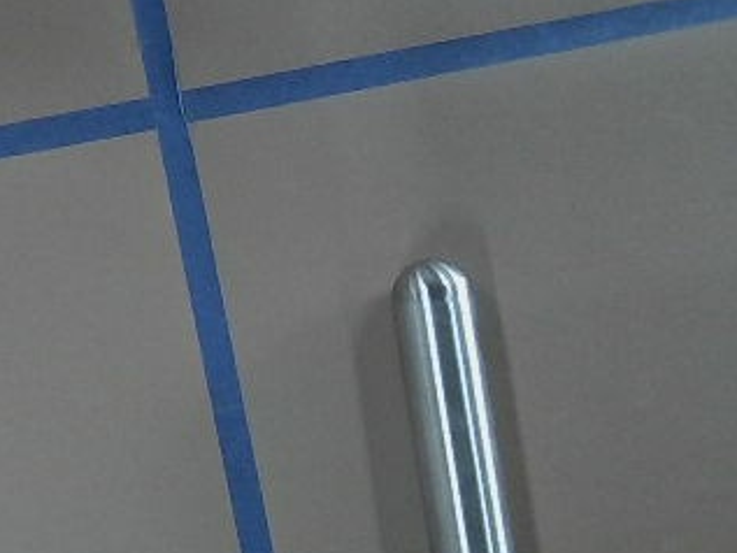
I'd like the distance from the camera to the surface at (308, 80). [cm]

around 33.8 cm

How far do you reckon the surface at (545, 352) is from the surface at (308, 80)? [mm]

around 112 mm

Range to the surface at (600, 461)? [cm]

around 35.0 cm

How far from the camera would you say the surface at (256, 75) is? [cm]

around 33.5 cm

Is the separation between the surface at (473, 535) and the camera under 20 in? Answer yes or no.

yes

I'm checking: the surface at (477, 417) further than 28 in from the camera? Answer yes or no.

no

